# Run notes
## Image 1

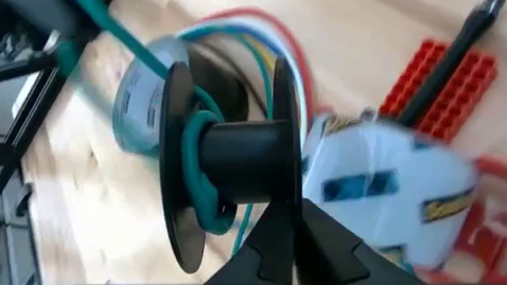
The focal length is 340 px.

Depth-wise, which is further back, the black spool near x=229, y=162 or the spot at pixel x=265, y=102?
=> I'd go with the spot at pixel x=265, y=102.
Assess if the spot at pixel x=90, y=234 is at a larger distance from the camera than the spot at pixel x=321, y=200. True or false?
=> True.
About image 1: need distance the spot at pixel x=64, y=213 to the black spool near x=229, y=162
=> Just about 477 mm.
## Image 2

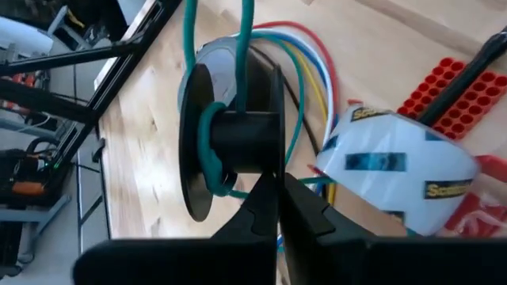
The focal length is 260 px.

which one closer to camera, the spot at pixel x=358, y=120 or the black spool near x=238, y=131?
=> It's the black spool near x=238, y=131.
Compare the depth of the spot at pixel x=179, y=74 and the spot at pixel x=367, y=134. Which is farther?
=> Probably the spot at pixel x=179, y=74.
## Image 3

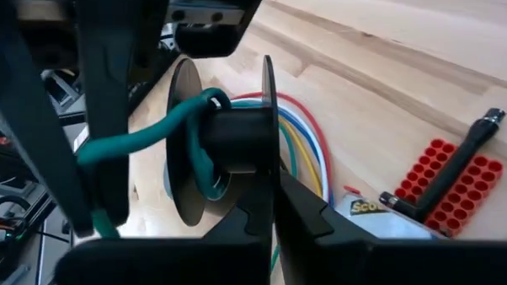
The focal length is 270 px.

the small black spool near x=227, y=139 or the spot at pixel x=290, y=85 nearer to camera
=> I'd say the small black spool near x=227, y=139.
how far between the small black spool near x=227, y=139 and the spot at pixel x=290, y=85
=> I get 259 mm.
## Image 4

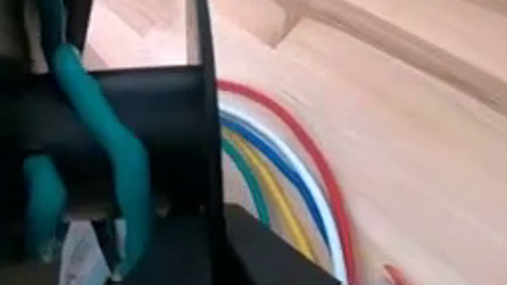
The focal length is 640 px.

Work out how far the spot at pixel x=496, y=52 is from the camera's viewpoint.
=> Approximately 300 mm.
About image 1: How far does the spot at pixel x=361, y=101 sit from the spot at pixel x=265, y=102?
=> About 89 mm.
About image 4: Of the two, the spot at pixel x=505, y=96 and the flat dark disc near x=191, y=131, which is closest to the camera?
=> That's the flat dark disc near x=191, y=131.
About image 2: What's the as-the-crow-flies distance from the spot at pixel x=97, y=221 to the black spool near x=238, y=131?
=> Looks like 2380 mm.
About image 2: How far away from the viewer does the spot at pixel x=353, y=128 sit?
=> Somewhere near 151 mm.
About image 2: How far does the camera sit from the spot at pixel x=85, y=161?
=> Maybe 632 mm.
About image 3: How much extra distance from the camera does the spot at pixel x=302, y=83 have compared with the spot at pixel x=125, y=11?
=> Around 260 mm, I think.
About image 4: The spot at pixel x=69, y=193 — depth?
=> Looks like 110 mm.
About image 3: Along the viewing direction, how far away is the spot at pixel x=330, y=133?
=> Its depth is about 290 mm.
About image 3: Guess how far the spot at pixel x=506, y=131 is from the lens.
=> Looks like 204 mm.
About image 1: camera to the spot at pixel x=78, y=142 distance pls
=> Close to 521 mm.
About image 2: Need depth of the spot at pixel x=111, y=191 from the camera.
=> Depth: 502 mm.
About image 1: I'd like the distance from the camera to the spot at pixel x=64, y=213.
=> I'd estimate 494 mm.
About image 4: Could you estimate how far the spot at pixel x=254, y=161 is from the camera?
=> That's 334 mm.
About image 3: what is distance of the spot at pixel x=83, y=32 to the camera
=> It's roughly 78 mm from the lens.
